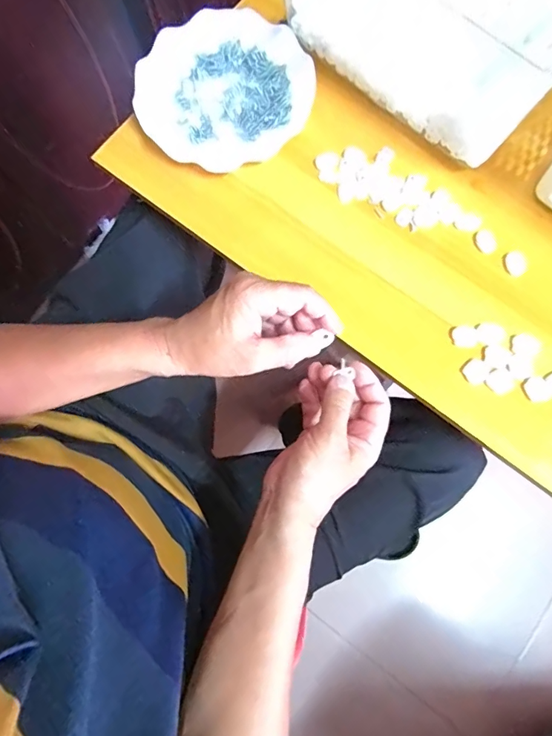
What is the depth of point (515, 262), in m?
0.418
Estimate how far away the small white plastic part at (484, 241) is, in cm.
42.6
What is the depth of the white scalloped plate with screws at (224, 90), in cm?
45.3
